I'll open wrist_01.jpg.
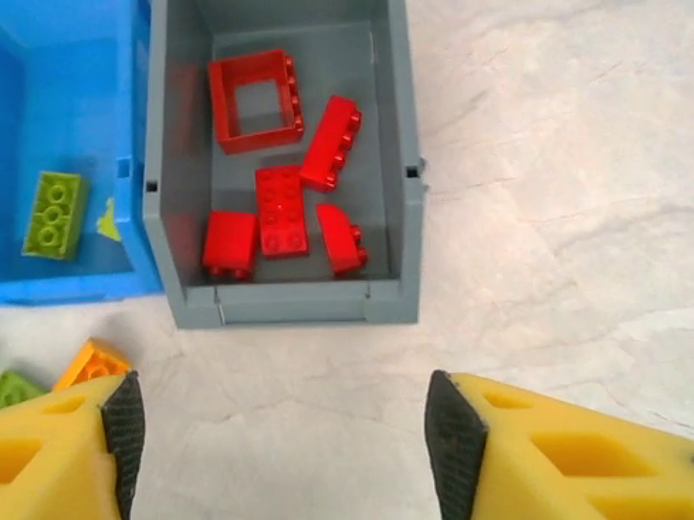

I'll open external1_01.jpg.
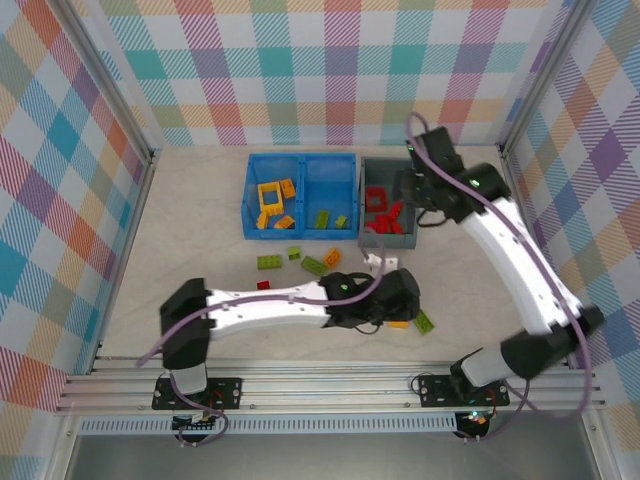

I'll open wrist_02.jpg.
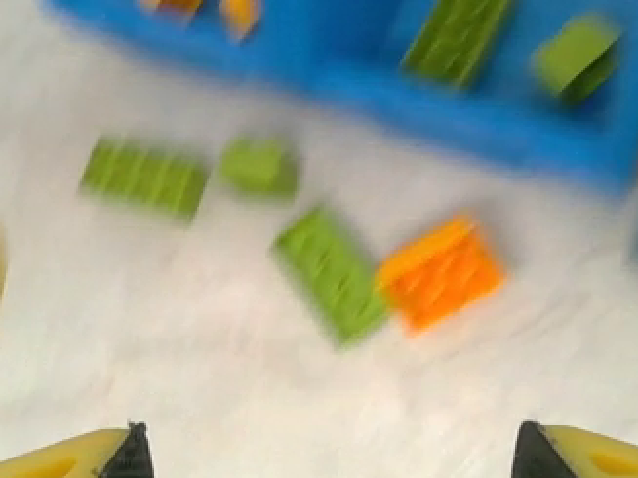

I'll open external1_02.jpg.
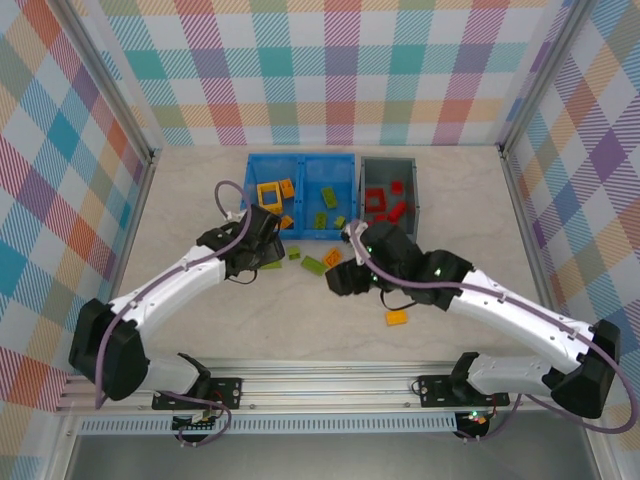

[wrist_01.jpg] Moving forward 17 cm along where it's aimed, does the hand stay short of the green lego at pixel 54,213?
Yes
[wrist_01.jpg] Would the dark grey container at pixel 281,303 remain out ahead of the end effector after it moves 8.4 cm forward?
Yes
